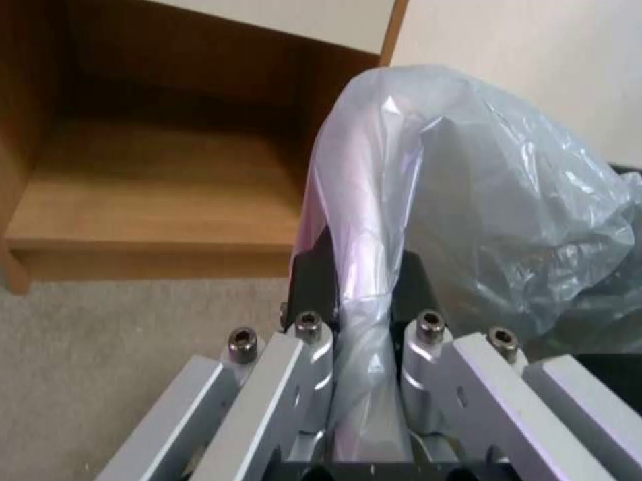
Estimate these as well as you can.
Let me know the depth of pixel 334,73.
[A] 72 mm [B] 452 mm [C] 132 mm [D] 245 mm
B
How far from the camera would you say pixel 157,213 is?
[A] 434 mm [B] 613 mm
A
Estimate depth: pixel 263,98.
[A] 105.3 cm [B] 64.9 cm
B
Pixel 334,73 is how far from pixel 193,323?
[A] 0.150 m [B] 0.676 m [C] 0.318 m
C
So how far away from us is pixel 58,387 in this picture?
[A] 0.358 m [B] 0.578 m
A
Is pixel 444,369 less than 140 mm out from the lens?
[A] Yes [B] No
A
